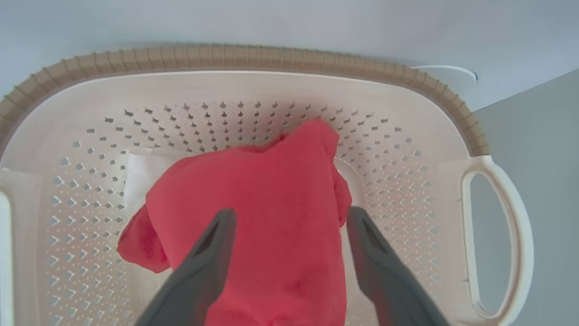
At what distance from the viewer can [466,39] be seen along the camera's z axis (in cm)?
19.8

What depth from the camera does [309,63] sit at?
0.622 feet

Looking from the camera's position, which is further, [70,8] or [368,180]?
[368,180]

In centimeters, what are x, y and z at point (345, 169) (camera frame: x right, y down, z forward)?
(5.3, 0.7, 26.1)

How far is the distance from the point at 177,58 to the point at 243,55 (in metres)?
0.040

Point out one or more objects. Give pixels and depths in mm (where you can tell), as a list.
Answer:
- basket [210,57]: 169 mm
- garment [268,199]

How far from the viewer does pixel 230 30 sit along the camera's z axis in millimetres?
173

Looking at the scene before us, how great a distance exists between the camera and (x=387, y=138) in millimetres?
211

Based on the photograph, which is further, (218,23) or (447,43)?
(447,43)

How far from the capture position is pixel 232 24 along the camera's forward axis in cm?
16.8

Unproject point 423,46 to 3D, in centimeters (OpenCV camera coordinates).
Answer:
(9.5, -8.3, 20.5)

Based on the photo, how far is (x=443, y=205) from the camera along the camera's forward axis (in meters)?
0.178

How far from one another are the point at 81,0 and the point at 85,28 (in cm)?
2.3

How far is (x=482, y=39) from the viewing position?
198mm

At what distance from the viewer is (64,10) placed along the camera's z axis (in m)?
0.145

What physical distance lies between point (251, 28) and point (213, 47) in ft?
0.082
